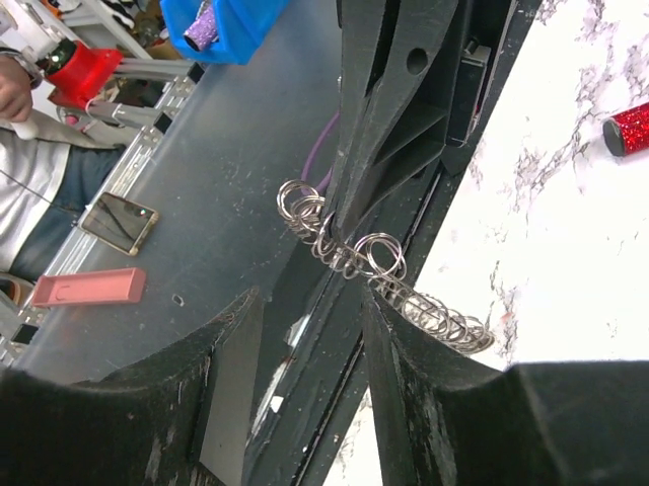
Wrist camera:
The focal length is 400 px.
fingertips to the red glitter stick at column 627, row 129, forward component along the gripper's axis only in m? 0.218
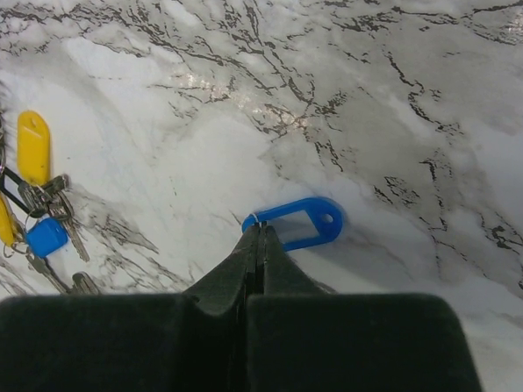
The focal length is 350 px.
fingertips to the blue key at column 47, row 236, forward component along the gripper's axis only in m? 0.047
